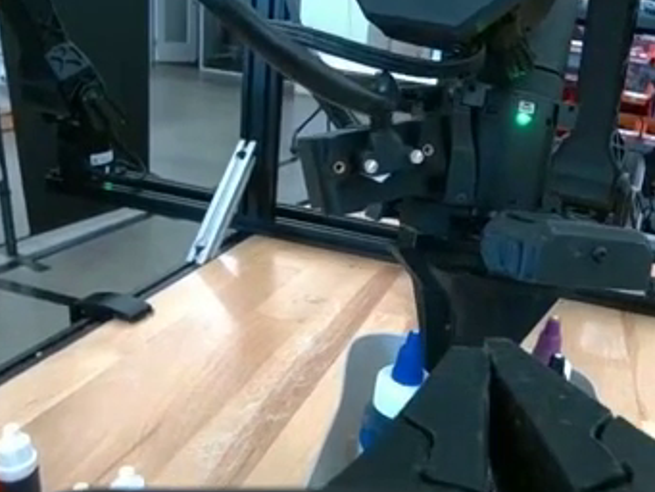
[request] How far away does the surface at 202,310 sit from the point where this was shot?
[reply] 558 mm
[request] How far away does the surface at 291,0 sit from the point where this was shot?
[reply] 666 mm
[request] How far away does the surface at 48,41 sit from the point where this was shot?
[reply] 743 mm
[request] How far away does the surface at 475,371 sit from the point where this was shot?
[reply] 87 mm
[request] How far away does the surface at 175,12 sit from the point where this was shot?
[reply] 5173 mm
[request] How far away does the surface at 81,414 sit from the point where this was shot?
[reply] 415 mm
